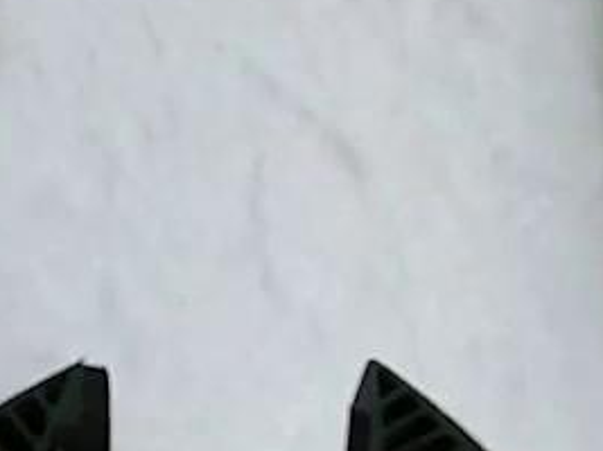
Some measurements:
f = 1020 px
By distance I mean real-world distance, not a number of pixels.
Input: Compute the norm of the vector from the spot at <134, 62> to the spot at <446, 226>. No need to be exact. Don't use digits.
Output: Seventy-six millimetres
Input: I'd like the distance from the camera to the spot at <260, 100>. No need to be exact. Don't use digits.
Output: Two hundred ten millimetres
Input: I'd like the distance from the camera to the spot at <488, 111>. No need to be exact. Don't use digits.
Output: Two hundred seventeen millimetres
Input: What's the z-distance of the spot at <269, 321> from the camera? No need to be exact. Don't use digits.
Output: Two hundred twenty-nine millimetres
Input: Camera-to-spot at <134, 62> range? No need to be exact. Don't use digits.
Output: Two hundred four millimetres
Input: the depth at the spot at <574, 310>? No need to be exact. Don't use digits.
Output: Two hundred thirty-seven millimetres
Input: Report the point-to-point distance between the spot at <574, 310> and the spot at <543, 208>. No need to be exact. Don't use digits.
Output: Twenty-six millimetres
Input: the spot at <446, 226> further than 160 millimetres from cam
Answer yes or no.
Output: Yes
